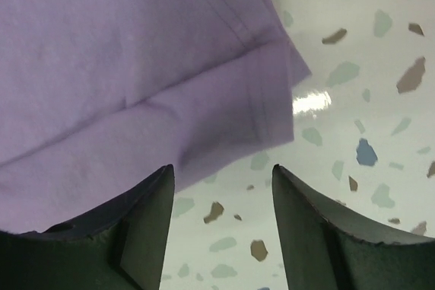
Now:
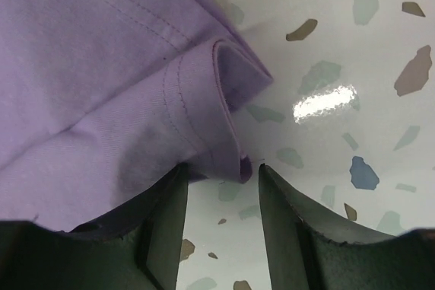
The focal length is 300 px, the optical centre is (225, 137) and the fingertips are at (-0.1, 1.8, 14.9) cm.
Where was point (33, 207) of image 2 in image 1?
[103, 166]
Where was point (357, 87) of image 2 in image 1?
[369, 84]
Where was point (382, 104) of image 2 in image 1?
[386, 99]
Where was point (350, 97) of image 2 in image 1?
[364, 91]
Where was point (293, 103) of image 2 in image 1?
[321, 92]
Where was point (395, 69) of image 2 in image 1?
[398, 73]
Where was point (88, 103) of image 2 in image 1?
[166, 80]
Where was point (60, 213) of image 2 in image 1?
[128, 173]
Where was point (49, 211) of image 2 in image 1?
[117, 171]
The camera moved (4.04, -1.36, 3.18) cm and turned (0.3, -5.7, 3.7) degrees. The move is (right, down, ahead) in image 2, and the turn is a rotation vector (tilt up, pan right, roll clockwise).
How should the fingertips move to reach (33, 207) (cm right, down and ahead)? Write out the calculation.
Same point in image 1: (103, 166)
Lens distortion: small
With the camera's turn undone = (103, 166) rotated by (-0.3, 5.7, -3.7) degrees = (139, 173)
Disparity in x = 139 − 33 = 106 px
Pixels from centre = 139 − 225 = -86 px
Depth = (focal length × move right − pixels from centre × move ahead) ÷ disparity = (300 × 4.04 − (-86) × 3.18) ÷ 106 = (1212 − (-273.48)) ÷ 106 = 1485.48 ÷ 106 = 14.0 cm
Right of the camera = (x − centre x) × depth ÷ focal length = (33 − 225) × 14.0 ÷ 300 = -9.0 cm
Down from the camera = (y − centre y) × depth ÷ focal length = (207 − 137) × 14.0 ÷ 300 = 3.3 cm
From the fingertips = (right, down, depth) − fingertips = (-9.0, 3.3, 14.0) − (-0.1, 1.8, 14.9) = (-8.9, 1.5, -0.9) cm
Would closing now pinch that exact spot? no
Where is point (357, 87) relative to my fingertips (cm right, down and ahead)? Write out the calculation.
Same point in image 1: (369, 84)
Lens distortion: small
With the camera's turn undone = (369, 84) rotated by (-0.3, 5.7, -3.7) degrees = (404, 72)
Disparity in x = 404 − 357 = 47 px
Pixels from centre = 404 − 225 = 179 px
Depth = (focal length × move right − pixels from centre × move ahead) ÷ disparity = (300 × 4.04 − 179 × 3.18) ÷ 47 = (1212 − 569.22) ÷ 47 = 642.78 ÷ 47 = 13.7 cm
Right of the camera = (x − centre x) × depth ÷ focal length = (357 − 225) × 13.7 ÷ 300 = 6.0 cm
Down from the camera = (y − centre y) × depth ÷ focal length = (87 − 137) × 13.7 ÷ 300 = -2.3 cm
From the fingertips = (right, down, depth) − fingertips = (6.0, -2.3, 13.7) − (-0.1, 1.8, 14.9) = (6.1, -4.1, -1.2) cm
Would closing now pinch that exact spot? no
